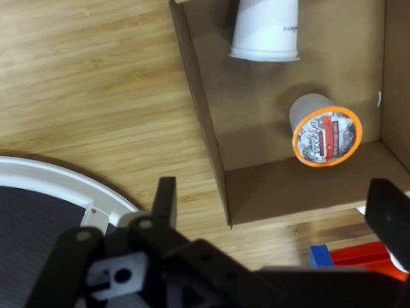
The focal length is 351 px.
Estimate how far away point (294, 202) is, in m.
0.274
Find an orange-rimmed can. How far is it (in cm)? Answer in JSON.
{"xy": [325, 136], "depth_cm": 25.7}
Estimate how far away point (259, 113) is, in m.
0.299
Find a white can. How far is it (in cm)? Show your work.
Location: (266, 23)
Endpoints: (235, 22), (297, 22)
Size in pixels = 297 - 235 = 62 px
Real size ≈ 3.9 cm
Distance from the camera = focal length × real size / size in pixels = 351 × 3.9 / 62 = 22.1 cm
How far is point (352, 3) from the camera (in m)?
0.254
